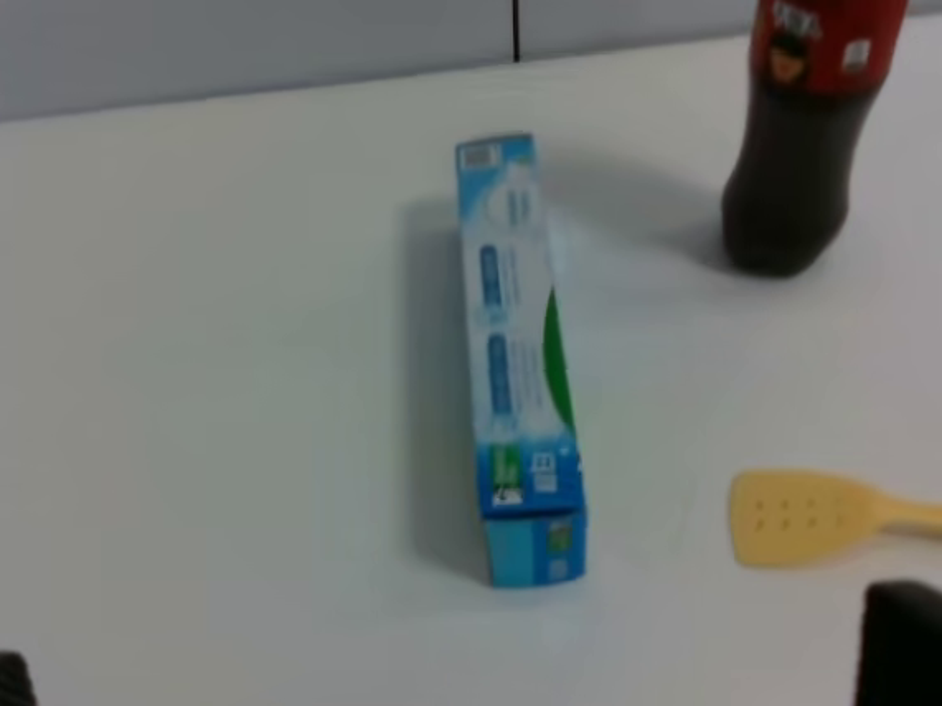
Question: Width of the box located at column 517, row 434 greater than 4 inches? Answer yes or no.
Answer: no

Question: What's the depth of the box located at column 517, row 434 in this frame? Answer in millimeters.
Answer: 419 millimeters

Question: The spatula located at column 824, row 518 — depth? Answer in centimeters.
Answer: 45.1 centimeters

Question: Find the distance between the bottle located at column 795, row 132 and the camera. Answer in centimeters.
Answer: 47.4 centimeters

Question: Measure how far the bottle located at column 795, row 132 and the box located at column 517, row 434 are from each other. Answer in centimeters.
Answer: 20.2 centimeters

